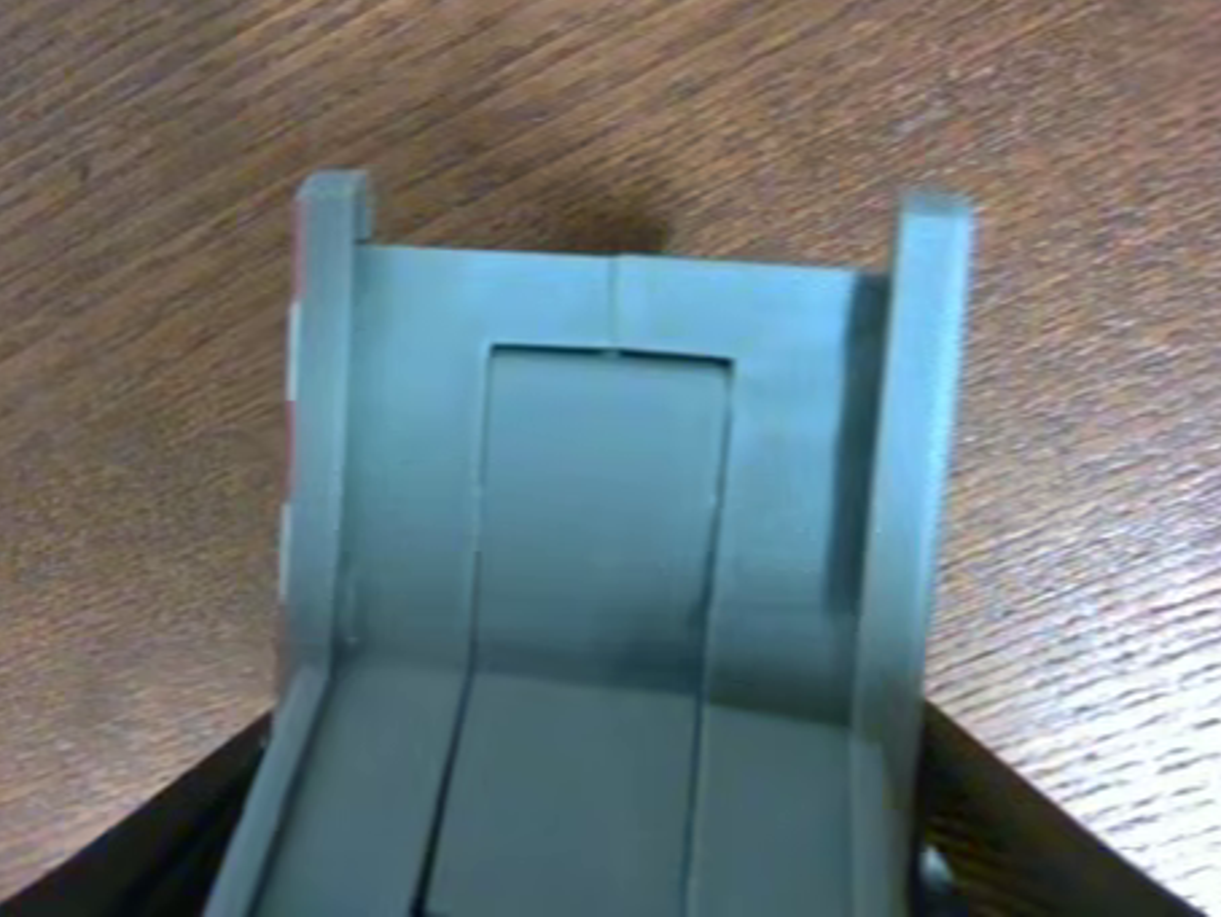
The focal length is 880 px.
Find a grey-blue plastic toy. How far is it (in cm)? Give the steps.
Location: (625, 436)
Edges: (284, 526), (931, 592)
Size in the image = √((931 − 284)² + (592 − 526)²) = 650 px
True size ≈ 5.2 cm
Distance from the camera = focal length × true size ÷ size in the image = 880 × 5.2 ÷ 650 = 7.0 cm
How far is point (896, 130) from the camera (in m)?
0.12
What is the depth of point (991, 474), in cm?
11.8
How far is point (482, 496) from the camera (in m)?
0.07
